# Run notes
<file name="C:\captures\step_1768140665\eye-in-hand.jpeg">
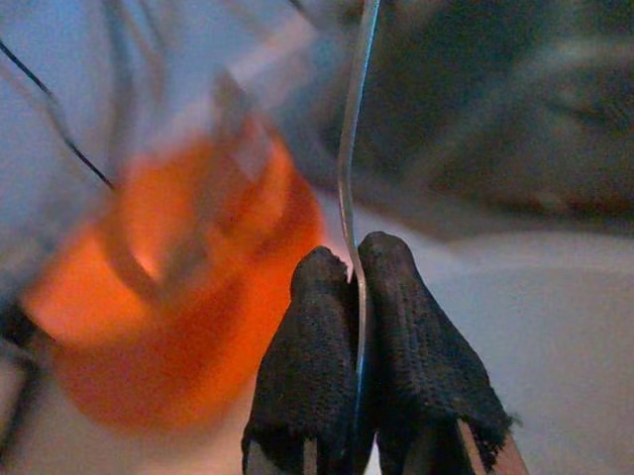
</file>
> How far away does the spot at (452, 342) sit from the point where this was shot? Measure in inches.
2.5 inches
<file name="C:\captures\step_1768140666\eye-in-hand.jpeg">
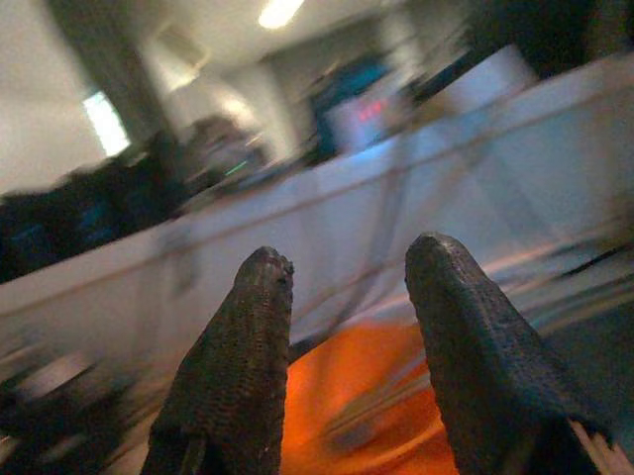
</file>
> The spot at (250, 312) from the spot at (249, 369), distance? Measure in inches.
0.5 inches
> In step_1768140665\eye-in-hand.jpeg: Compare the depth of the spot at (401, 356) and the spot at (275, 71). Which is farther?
The spot at (275, 71)
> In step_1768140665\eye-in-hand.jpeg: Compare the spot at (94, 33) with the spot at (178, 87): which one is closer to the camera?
The spot at (94, 33)
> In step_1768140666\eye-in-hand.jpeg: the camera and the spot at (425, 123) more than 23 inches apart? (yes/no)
No
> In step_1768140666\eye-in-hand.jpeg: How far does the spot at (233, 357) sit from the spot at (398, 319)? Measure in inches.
18.4 inches
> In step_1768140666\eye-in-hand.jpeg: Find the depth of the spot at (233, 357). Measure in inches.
2.6 inches
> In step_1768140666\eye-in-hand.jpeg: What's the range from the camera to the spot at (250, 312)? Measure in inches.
2.9 inches
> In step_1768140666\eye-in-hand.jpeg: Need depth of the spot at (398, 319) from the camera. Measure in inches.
20.2 inches
